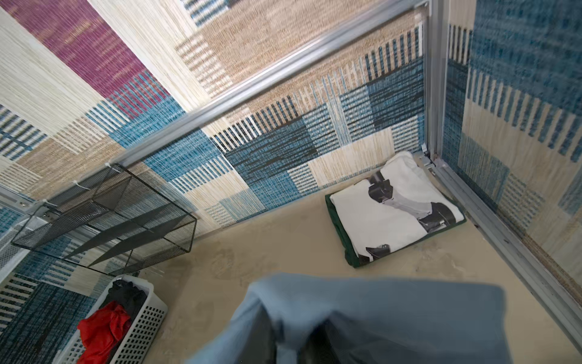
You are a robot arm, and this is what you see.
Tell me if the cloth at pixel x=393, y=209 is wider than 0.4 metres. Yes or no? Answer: no
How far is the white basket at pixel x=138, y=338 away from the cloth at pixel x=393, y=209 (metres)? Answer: Approximately 0.745 metres.
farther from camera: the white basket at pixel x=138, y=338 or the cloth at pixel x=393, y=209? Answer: The farther one is the white basket.
